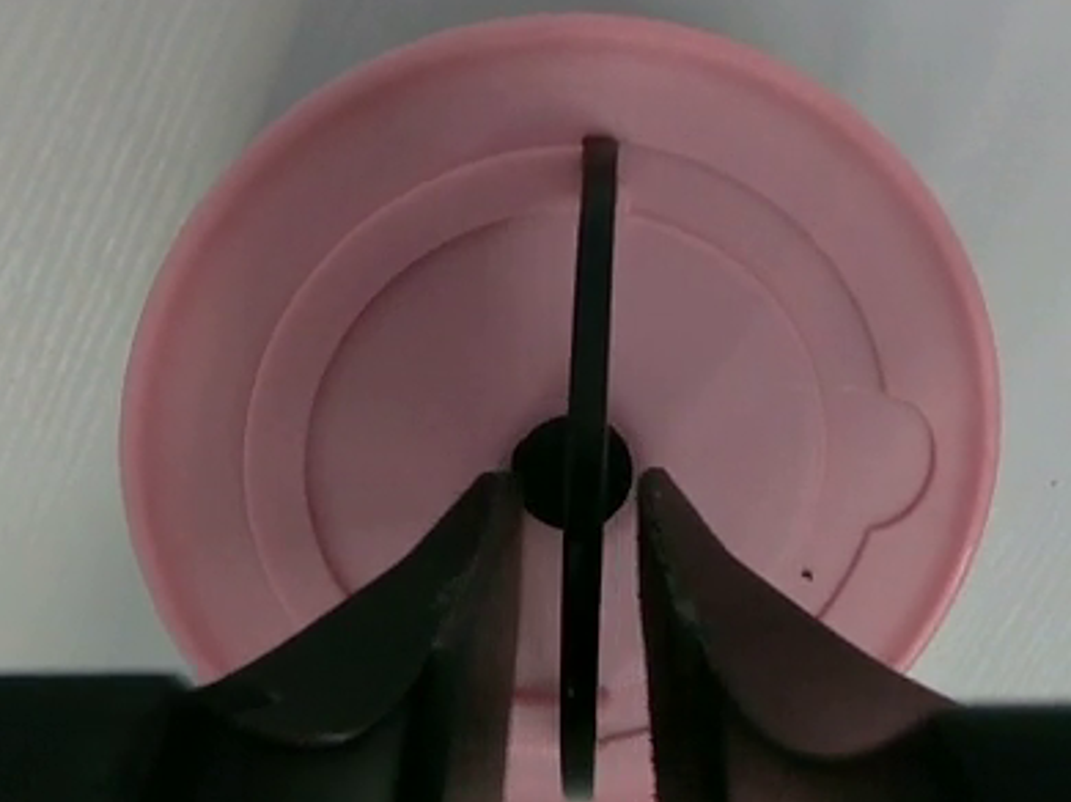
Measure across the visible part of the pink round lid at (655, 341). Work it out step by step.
Real size ≈ 11.0 cm
Opposite edges: (134, 348), (991, 338)
Size in pixels = √((991 - 134)² + (348 - 338)²) = 857 px
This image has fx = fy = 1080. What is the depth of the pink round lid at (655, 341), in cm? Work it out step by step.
Distance = focal length · real size / size in pixels = 1080 · 11.0 / 857 = 13.9 cm
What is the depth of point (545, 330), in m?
0.141
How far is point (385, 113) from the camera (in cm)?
13.0
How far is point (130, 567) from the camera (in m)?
0.218
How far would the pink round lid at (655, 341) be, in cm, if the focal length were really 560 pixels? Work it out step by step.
Distance = focal length · real size / size in pixels = 560 · 11.0 / 857 = 7.2 cm
